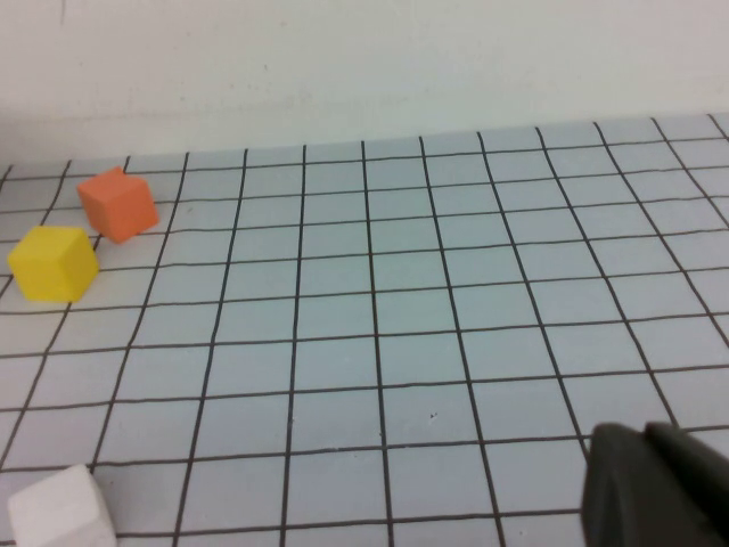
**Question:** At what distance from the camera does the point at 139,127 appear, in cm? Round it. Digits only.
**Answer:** 56

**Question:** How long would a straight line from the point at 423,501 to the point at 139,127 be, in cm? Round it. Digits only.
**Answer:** 39

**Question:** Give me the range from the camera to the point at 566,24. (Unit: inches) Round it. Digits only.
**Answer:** 21

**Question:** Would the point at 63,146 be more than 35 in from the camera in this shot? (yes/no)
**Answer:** No

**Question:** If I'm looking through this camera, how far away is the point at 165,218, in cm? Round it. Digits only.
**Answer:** 51

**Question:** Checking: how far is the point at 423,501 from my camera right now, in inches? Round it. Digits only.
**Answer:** 13

